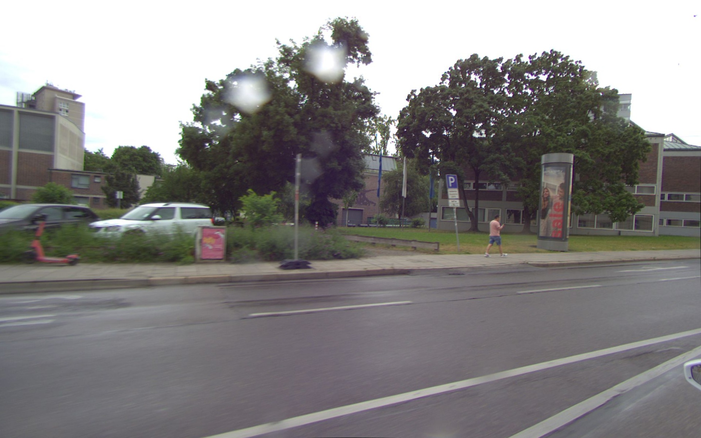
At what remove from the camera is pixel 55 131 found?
2239 inches

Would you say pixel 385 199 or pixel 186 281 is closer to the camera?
pixel 186 281

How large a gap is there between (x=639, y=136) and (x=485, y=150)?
13.4 metres

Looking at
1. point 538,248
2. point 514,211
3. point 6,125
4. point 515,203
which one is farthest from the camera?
point 6,125

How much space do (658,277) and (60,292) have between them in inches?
581

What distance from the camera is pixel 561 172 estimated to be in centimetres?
1820

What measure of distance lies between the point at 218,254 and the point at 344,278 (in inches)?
152

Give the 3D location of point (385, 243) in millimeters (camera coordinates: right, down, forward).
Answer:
(1462, 940, 16282)

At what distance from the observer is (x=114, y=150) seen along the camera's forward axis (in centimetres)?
7471

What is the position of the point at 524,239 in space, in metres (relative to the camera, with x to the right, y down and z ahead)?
(9.52, 0.98, 19.95)

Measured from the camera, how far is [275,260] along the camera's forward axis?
10902 mm

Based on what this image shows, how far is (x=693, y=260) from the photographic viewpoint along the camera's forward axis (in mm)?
15642

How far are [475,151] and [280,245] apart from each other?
2618cm

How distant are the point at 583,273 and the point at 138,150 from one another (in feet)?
277

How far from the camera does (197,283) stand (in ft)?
27.2

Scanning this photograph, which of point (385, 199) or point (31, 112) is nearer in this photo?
point (385, 199)

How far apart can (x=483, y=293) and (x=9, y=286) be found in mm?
9464

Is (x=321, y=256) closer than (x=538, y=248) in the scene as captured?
Yes

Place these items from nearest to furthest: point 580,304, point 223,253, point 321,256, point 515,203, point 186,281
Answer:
1. point 580,304
2. point 186,281
3. point 223,253
4. point 321,256
5. point 515,203

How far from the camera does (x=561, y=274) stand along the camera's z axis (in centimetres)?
1073

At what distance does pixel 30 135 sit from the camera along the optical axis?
184 feet

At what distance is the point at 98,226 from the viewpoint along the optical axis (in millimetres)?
10807

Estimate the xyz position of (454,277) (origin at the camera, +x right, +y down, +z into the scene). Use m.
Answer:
(2.72, 1.45, 9.68)
